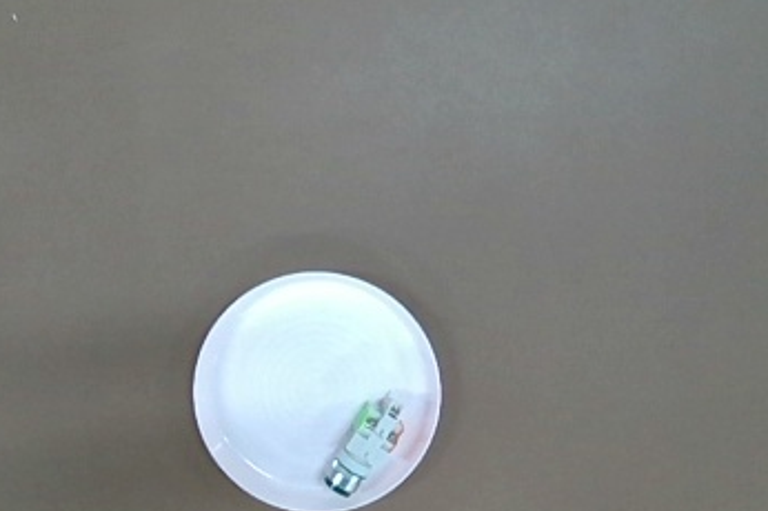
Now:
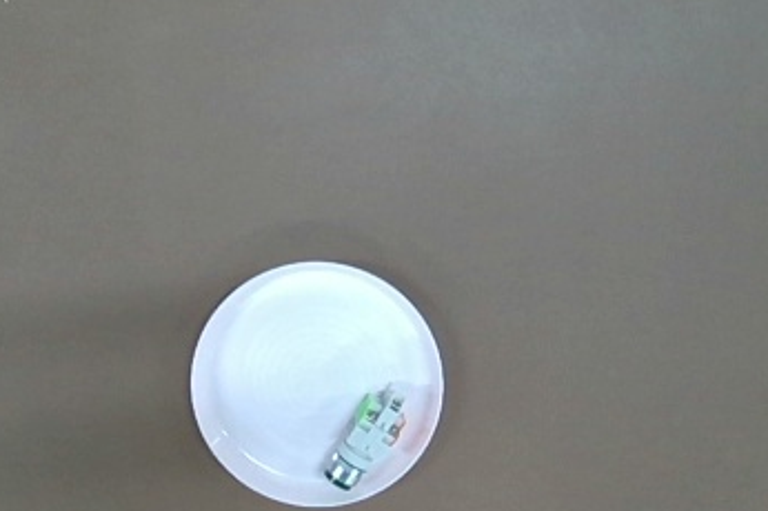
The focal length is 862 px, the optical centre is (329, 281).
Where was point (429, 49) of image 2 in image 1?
[426, 65]
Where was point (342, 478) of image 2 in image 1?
[342, 485]
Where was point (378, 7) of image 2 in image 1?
[376, 24]
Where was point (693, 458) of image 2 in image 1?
[687, 465]
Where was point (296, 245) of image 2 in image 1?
[296, 255]
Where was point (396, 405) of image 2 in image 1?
[394, 412]
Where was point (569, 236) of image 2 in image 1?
[563, 246]
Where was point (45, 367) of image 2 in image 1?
[51, 376]
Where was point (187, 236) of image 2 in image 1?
[190, 247]
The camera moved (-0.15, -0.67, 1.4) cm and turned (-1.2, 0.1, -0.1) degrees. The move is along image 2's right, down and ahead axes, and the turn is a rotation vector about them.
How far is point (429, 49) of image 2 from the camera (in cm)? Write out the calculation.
In image 1: (426, 65)
Lens distortion: small
Without the rotation = (426, 65) rotated by (1.2, -0.1, 0.1) degrees = (425, 46)
Parallax in x = 425 - 429 = -4 px, too small to triangulate
Depth ≈ 60.4 cm
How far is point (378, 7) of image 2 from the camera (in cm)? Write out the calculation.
In image 1: (376, 24)
Lens distortion: small
Without the rotation = (376, 24) rotated by (1.2, -0.1, 0.1) degrees = (375, 4)
Parallax in x = 375 - 378 = -3 px, too small to triangulate
Depth ≈ 60.0 cm
